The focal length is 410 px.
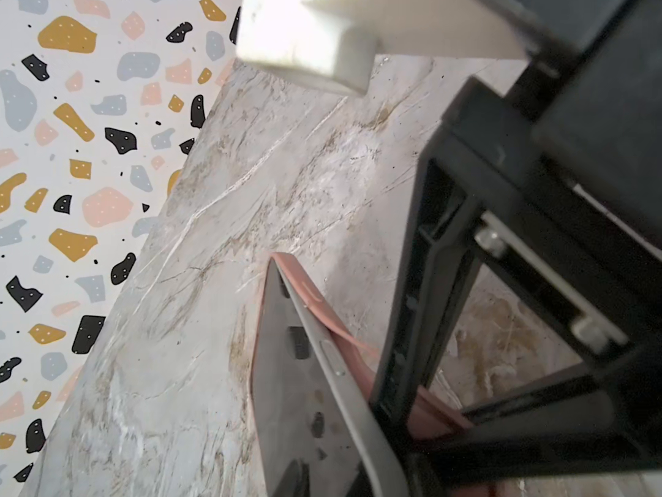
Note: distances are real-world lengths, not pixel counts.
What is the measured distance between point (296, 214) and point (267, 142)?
0.129 m

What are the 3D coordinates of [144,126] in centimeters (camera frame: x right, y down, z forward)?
(-27.0, -16.6, 62.1)

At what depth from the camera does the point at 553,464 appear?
0.074 meters

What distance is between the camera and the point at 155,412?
16.98 inches

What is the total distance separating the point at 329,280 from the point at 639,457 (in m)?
0.270

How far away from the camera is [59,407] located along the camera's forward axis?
62.7cm

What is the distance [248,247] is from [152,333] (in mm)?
170

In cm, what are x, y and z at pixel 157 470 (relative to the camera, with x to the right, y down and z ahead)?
(-15.9, 19.2, 39.2)

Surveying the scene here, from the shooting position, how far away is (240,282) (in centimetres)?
41.0

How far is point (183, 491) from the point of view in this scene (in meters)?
0.355

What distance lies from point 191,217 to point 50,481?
354mm

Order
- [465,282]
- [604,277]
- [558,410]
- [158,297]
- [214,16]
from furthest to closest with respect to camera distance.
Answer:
[214,16] → [158,297] → [465,282] → [558,410] → [604,277]

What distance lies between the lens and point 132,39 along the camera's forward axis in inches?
23.23

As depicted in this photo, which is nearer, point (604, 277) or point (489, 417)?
point (604, 277)

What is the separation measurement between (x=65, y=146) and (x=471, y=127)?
0.634m

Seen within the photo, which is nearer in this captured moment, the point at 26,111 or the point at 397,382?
the point at 397,382

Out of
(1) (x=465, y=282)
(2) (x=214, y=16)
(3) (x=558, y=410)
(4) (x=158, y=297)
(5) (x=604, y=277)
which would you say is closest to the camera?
(5) (x=604, y=277)

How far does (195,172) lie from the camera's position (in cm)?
58.8

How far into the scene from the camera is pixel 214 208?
1.678 feet

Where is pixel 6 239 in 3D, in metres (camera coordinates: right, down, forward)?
(-0.411, -0.011, 0.553)

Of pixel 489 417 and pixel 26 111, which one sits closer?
pixel 489 417

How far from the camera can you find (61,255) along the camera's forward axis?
0.592 meters

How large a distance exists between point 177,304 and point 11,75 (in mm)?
332
